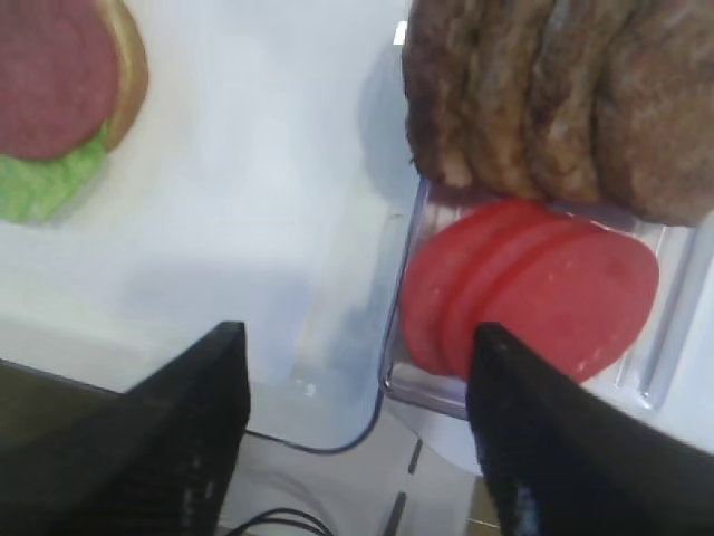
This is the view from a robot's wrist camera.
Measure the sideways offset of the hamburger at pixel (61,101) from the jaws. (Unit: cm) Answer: 13.6 centimetres left
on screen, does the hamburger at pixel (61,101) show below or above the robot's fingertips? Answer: Above
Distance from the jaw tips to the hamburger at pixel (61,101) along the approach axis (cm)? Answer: About 15.8 centimetres
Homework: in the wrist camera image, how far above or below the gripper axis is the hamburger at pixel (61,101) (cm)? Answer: 3.9 centimetres up
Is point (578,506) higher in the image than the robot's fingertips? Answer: No
